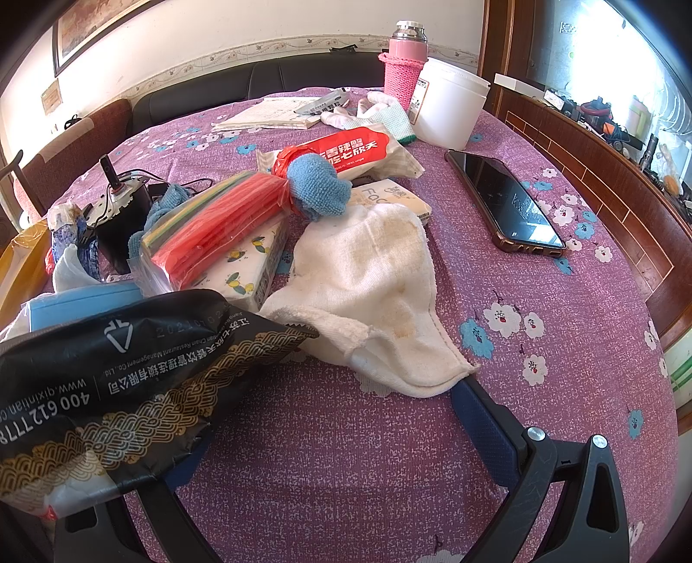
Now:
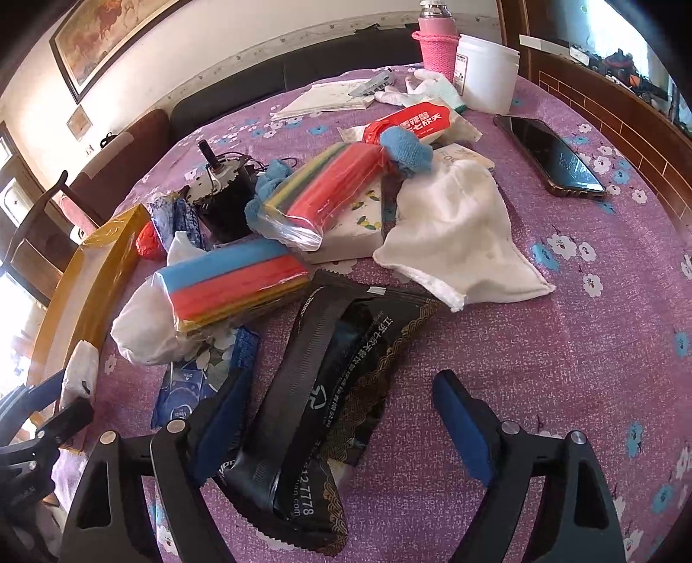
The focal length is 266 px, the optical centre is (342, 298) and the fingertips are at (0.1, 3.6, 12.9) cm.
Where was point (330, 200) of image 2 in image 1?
[201, 247]
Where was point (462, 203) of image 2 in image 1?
[372, 264]
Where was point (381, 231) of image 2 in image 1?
[254, 296]
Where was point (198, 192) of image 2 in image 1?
[95, 214]
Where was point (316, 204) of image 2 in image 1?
[180, 252]
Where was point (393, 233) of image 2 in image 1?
[274, 298]
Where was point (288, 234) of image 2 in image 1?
[151, 284]
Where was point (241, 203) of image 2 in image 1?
[129, 233]
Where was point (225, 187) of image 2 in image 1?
[116, 214]
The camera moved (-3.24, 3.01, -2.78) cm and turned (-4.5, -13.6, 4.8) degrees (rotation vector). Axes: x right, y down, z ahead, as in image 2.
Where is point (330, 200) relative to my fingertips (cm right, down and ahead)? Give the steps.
In image 1: (201, 247)
Lens distortion: too large to triangulate
Estimated depth ~ 14.7 cm
Right of the camera ~ -0.7 cm
Down from the camera ~ -5.7 cm
From the fingertips = (right, down, depth) - fingertips = (-0.7, -5.7, 14.7) - (0.1, 3.6, 12.9) = (-0.8, -9.3, 1.8) cm
Between the fingers? no
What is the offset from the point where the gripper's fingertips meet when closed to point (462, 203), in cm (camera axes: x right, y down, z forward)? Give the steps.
In image 1: (372, 264)
Lens distortion: too large to triangulate
Estimated depth ~ 14.1 cm
Right of the camera ~ 7.3 cm
Down from the camera ~ -5.8 cm
From the fingertips = (right, down, depth) - fingertips = (7.3, -5.8, 14.1) - (0.1, 3.6, 12.9) = (7.2, -9.4, 1.2) cm
Between the fingers? no
